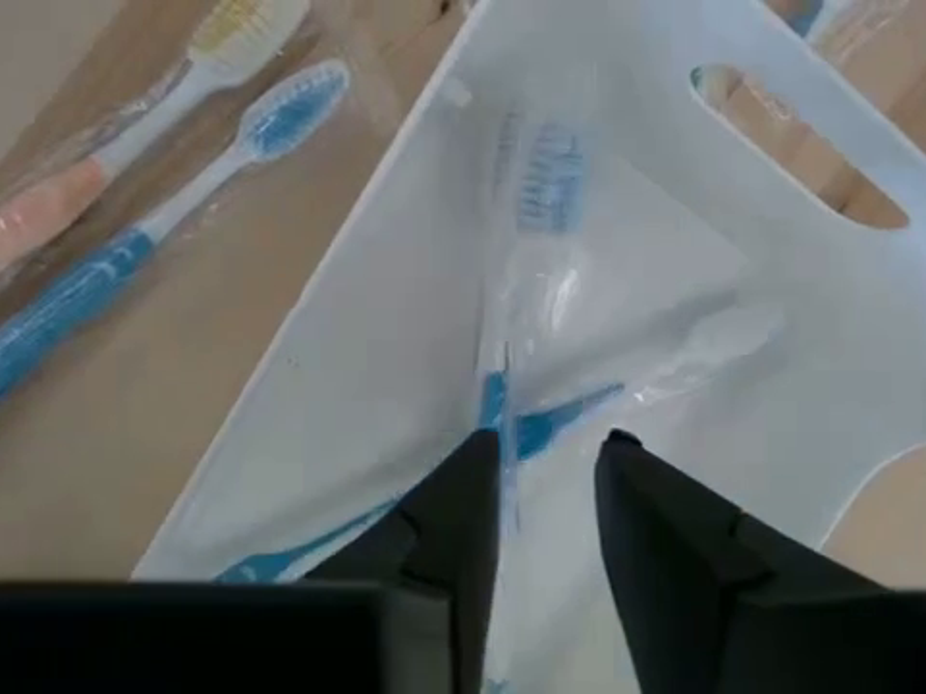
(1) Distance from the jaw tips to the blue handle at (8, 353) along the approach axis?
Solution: 4.9 cm
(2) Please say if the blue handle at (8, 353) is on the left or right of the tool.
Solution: Left
